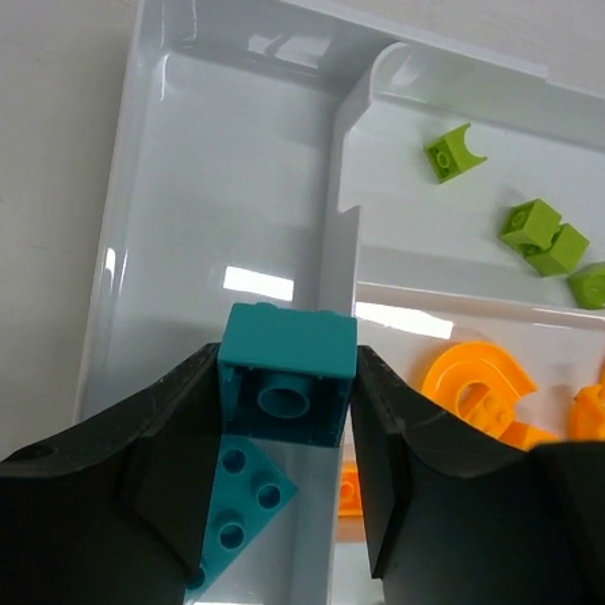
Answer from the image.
To guide a person at the camera from the small square teal-blue plastic brick at (x=287, y=362) to the lime green brick at (x=600, y=283), do I say go right or left?
=> Right
If the lime green lego at (x=450, y=156) were pushed sideways until it fit snugly against the lime green brick at (x=600, y=283), which way would it travel in the photo, left or right?
=> Right
A person faces the camera. To push the lime green lego at (x=450, y=156) toward the small square teal-blue plastic brick at (x=287, y=362), which way should they slide it, their left or right?
=> Right
If the gripper traveled in a straight line from the camera to each object, which trip would be shorter, the small square teal-blue plastic brick at (x=287, y=362) or the lime green lego at (x=450, y=156)?
=> The small square teal-blue plastic brick
